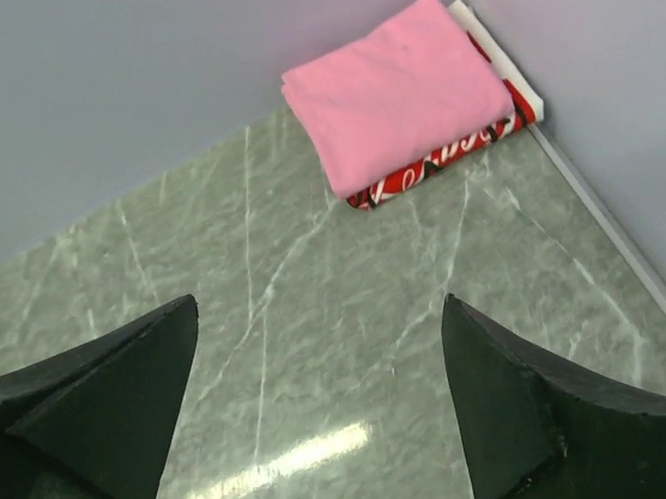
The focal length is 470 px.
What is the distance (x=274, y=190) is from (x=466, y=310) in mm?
544

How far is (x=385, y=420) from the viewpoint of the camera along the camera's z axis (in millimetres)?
487

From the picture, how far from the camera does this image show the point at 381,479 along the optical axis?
467 mm

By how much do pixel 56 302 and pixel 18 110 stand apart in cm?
28.5

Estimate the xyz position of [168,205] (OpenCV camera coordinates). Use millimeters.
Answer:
(-247, -67, 706)

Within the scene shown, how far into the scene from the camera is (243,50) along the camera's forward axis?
24.01 inches

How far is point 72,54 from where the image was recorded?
0.54 metres

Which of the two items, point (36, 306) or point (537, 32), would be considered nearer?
point (537, 32)

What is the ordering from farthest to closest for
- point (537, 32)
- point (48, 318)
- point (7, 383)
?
point (48, 318) → point (537, 32) → point (7, 383)

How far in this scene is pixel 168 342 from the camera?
123mm

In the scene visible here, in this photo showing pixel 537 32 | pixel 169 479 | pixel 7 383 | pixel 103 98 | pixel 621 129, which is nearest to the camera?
pixel 7 383

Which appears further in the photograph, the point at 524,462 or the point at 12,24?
the point at 12,24

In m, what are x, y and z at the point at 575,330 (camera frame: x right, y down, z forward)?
(0.238, 0.080, 0.459)

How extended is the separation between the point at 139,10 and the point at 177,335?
0.52 m

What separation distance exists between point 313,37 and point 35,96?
35.6 centimetres

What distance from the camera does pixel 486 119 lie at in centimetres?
54.1

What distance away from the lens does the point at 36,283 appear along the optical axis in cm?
73.8

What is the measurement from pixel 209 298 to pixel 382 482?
311 mm

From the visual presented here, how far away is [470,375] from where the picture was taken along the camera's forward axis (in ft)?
0.38

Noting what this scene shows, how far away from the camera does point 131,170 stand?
2.352 feet

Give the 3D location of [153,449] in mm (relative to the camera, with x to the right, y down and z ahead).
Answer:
(-44, 49, 114)

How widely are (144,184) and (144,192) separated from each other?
1.4cm

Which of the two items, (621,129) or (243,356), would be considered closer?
(621,129)
